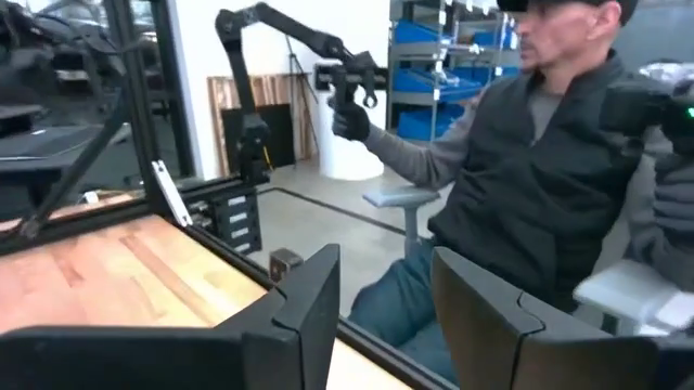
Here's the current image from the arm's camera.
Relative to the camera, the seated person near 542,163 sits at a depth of 64.1 cm.
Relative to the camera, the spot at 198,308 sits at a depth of 46.2 cm.
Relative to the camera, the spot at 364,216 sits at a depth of 213.6 cm.
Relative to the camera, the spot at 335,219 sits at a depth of 210.9 cm.
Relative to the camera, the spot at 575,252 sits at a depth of 64.9 cm.
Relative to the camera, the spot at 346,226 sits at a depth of 202.0 cm.
